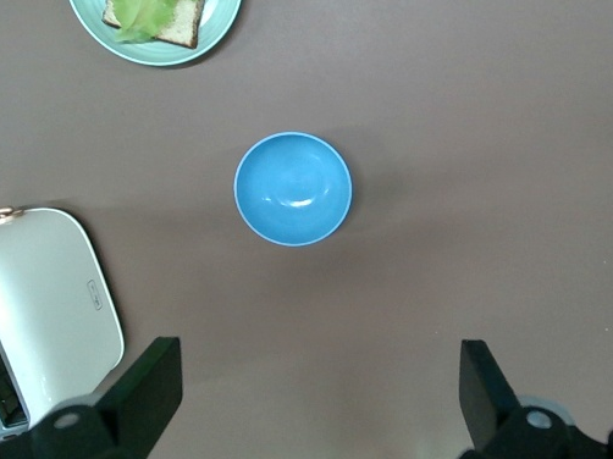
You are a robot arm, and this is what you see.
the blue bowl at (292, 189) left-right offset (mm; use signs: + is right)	-66
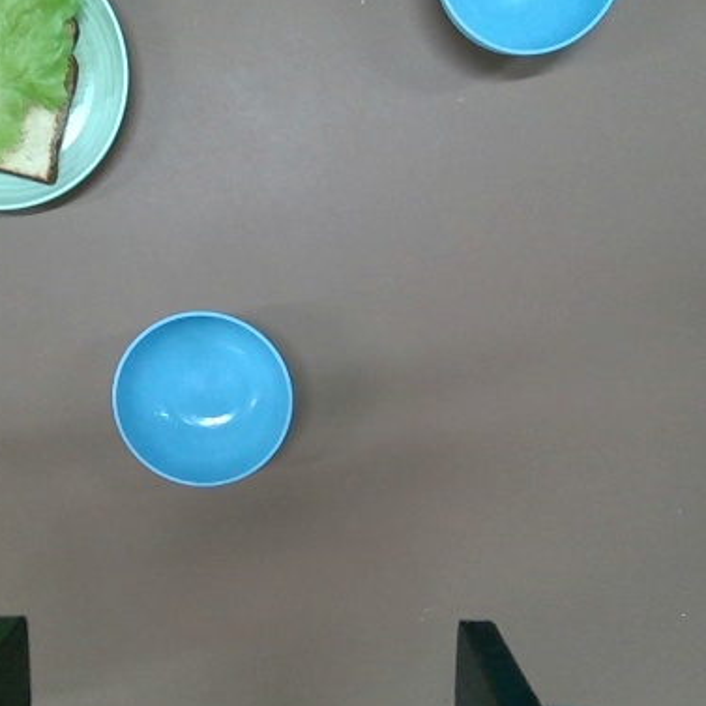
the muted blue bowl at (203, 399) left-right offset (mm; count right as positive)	-63
